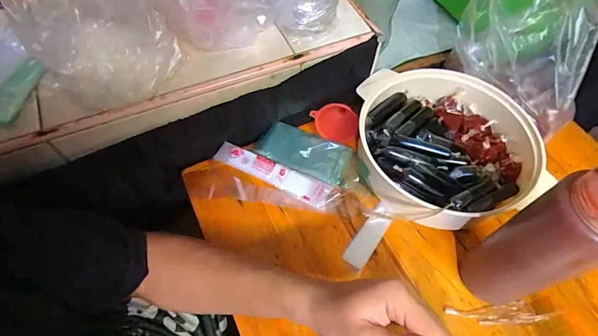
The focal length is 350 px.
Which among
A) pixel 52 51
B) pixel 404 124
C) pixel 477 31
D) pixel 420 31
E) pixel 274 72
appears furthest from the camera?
pixel 420 31

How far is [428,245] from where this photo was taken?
1.509 ft

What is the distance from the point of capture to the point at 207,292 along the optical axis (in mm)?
359

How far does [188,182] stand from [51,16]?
0.255m

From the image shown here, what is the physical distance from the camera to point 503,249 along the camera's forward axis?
1.195ft

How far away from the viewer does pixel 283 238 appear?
46.7 centimetres

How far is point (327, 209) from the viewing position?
0.486 meters

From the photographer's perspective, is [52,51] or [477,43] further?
[477,43]

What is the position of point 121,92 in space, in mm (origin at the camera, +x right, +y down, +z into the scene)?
(-190, -80, 378)

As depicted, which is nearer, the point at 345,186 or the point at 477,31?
the point at 345,186

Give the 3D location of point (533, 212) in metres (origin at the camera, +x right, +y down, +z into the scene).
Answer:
(0.212, 0.040, 0.320)

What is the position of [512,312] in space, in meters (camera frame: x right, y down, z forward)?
(0.253, 0.171, 0.419)

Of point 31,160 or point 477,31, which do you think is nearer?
point 31,160

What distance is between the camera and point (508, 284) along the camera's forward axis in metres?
0.367

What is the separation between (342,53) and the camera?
0.457m

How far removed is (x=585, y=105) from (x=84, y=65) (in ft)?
4.226

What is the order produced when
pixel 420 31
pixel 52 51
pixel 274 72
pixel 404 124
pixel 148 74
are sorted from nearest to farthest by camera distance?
pixel 52 51 → pixel 148 74 → pixel 274 72 → pixel 404 124 → pixel 420 31

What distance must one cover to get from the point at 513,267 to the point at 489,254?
1.33 inches

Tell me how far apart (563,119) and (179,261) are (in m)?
0.556

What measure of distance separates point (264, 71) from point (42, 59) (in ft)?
0.737

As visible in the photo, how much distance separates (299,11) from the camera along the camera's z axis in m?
0.416

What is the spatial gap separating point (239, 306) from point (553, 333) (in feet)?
1.196

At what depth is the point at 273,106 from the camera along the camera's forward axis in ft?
1.583
